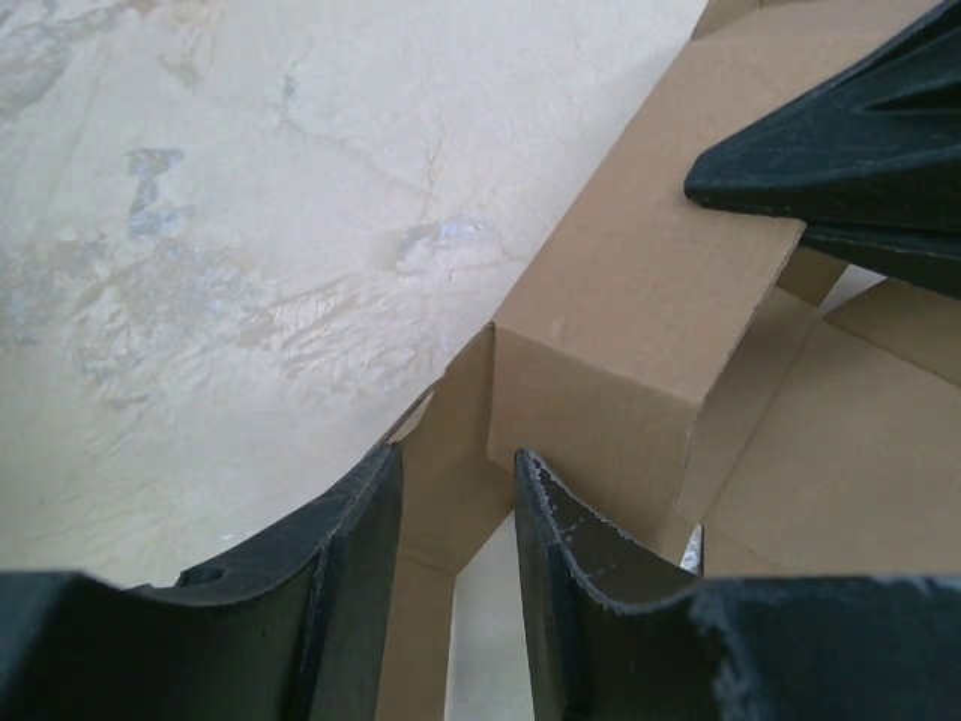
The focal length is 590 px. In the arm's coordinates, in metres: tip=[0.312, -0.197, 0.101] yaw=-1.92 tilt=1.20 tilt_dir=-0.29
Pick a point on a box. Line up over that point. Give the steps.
Box: pixel (662, 356)
Going straight down, the gripper lands at: (477, 483)
Offset right in the image ≈ 0.048 m
Offset up in the image ≈ 0.017 m
Image right, in the arm's axes = (cos(yaw), sin(yaw)) = (cos(-1.92), sin(-1.92)) = (-0.342, -0.940)
Image up, in the arm's axes = (-sin(yaw), cos(yaw)) = (0.940, -0.342)
Move = offset right · image right + offset up · image up = 0.048 · (-0.342, -0.940) + 0.017 · (0.940, -0.342) = (0.000, -0.051) m
Goal = tip + move = (0.312, -0.197) + (0.000, -0.051) = (0.312, -0.248) m
Distance to move = √(0.000² + (-0.051)²) = 0.051 m
Already lined up (within 0.02 m)? 0.051 ≥ 0.02, so no
